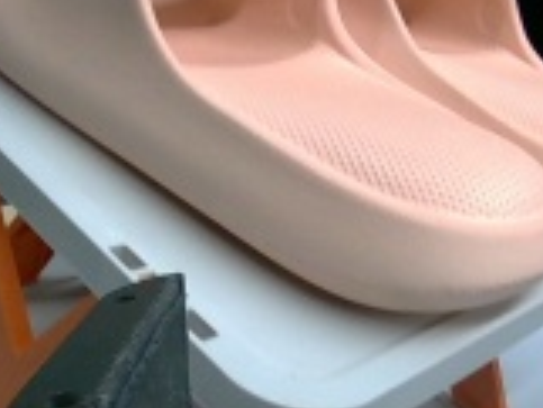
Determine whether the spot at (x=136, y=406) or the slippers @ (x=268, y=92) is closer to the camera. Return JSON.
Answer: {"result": "spot at (x=136, y=406)"}
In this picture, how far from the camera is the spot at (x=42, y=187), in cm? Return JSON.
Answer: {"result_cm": 18.7}
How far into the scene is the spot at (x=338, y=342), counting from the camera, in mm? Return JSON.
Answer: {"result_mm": 163}
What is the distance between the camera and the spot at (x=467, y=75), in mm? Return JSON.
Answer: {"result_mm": 261}
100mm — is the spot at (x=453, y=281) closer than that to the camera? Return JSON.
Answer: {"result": false}
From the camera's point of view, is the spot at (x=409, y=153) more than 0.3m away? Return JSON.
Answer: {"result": false}
